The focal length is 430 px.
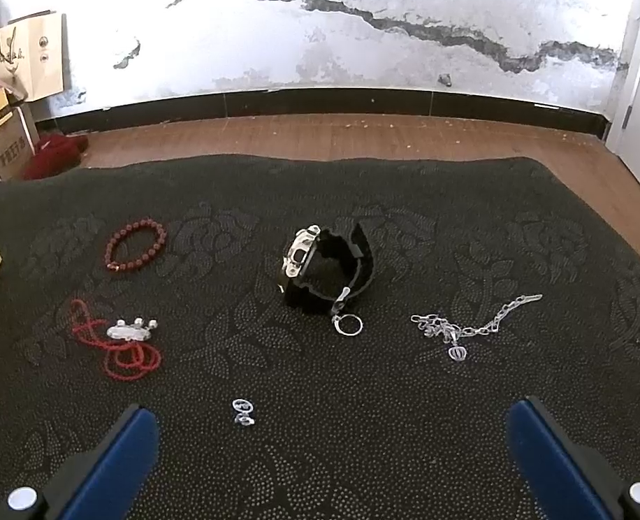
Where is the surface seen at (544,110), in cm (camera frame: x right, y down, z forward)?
(92.4, -63.6, 153.4)

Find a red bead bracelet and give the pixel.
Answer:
(135, 244)

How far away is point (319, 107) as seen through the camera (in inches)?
62.58

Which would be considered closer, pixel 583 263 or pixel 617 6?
pixel 583 263

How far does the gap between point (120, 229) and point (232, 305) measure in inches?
6.59

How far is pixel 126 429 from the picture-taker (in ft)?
0.297

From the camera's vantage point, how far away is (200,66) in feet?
4.849

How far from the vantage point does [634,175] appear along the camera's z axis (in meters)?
1.350

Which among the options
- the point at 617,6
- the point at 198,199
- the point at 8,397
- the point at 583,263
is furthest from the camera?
the point at 617,6

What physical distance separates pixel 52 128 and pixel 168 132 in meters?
0.616

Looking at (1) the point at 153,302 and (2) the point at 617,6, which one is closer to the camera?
(1) the point at 153,302

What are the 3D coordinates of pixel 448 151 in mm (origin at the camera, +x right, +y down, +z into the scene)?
(440, -379, 1402)

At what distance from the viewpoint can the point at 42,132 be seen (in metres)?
1.475

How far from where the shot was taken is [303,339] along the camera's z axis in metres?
0.303

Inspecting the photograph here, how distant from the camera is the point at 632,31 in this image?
1202 mm

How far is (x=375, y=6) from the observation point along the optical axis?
4.363 feet

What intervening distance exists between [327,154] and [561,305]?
1143 mm

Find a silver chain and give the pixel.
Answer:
(441, 328)

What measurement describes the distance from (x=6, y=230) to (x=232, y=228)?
0.297m

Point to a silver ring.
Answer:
(347,325)

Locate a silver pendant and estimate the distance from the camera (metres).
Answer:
[126, 331], 0.294 metres
